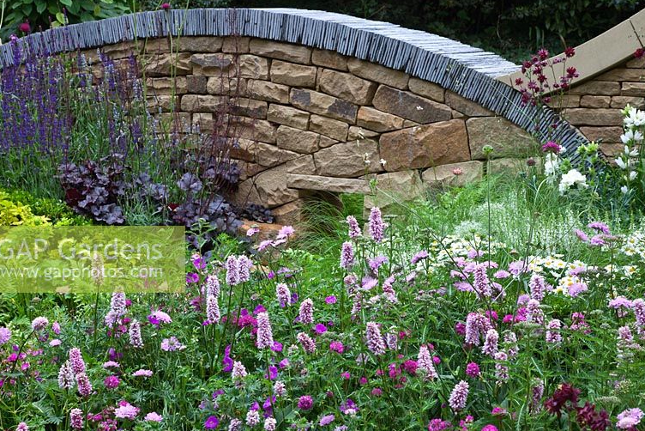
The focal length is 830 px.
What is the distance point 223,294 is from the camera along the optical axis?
10.5 ft

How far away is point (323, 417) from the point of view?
2063 mm

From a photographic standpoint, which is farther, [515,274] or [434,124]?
[434,124]

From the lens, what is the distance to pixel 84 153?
542 cm

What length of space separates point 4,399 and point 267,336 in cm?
100

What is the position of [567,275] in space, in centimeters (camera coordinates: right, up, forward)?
(88, -21, 297)

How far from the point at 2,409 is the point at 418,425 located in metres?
1.33

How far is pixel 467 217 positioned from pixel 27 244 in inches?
88.1

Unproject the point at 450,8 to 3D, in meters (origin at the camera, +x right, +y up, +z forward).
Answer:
(1.43, 2.30, 9.18)

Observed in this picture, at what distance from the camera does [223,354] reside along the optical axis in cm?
271

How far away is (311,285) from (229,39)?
3039mm

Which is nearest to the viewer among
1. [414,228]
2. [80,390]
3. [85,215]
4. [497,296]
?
[80,390]

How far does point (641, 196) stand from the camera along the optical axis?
14.5 ft

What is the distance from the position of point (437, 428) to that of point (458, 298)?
0.86 m

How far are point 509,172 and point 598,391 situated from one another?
2868 millimetres

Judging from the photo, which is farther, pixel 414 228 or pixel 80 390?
pixel 414 228

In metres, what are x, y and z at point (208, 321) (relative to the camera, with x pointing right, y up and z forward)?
(-0.34, -0.31, 2.44)

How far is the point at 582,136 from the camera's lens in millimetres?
4770

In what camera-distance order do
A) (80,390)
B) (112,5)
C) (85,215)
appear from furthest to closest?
1. (112,5)
2. (85,215)
3. (80,390)

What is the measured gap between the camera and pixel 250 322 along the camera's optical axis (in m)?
2.66

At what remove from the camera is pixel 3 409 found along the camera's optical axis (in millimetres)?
2543

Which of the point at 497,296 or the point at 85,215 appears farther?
the point at 85,215

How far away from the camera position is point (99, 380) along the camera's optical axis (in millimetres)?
2343
